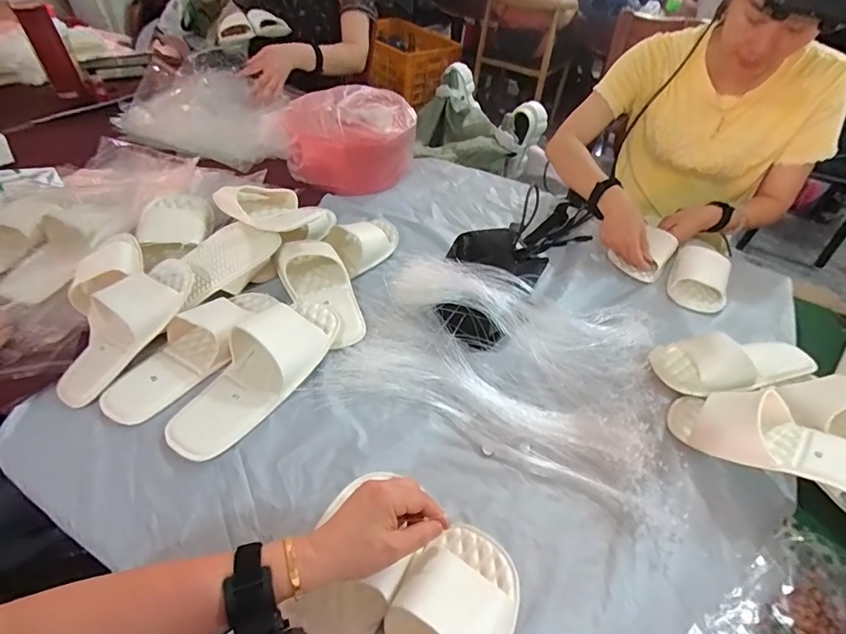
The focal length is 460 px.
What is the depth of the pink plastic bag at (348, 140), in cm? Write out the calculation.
Edge pixels: (280, 120), (417, 120)
Physical span across the line of sight ≈ 30.5 cm
Apparent span = 417 − 280 = 137 px
Distance = focal length × physical span ÷ apparent span = 460 × 30.5 ÷ 137 = 102.4 cm
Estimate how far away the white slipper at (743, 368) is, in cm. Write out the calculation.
Edge pixels: (654, 373), (800, 350)
Physical span across the line of sight ≈ 21.3 cm
Apparent span = √((800 − 654)² + (373 − 350)²) = 148 px
Distance = focal length × physical span ÷ apparent span = 460 × 21.3 ÷ 148 = 66.2 cm
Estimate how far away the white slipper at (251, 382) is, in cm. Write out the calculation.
Edge pixels: (319, 303), (172, 450)
Physical span across the line of sight ≈ 27.6 cm
Apparent span = √((319 − 172)² + (450 − 303)²) = 208 px
Distance = focal length × physical span ÷ apparent span = 460 × 27.6 ÷ 208 = 61.0 cm
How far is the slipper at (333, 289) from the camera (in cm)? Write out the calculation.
Edge pixels: (294, 241), (351, 346)
Physical span across the line of sight ≈ 18.5 cm
Apparent span = √((351 − 294)² + (346 − 241)²) = 119 px
Distance = focal length × physical span ÷ apparent span = 460 × 18.5 ÷ 119 = 71.5 cm
